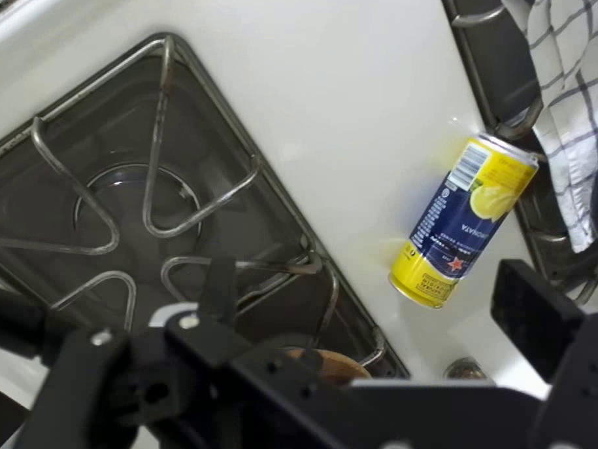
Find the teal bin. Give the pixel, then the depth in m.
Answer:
I don't see any teal bin in this image.
how far away is the spot at column 383, row 304 from the spot at column 345, row 276
A rough figure will do. Tell me briefly.
Answer:
roughly 0.06 m
Using depth, how far is the spot at column 453, row 345 from the yellow can at pixel column 461, row 220? A rough figure will do. Answer in a sentence.
Answer:
I get 0.21 m.
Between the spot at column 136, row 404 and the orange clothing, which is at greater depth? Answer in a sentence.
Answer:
The camera can't see the orange clothing from here.
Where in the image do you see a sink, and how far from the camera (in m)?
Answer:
I don't see any sink in this image.
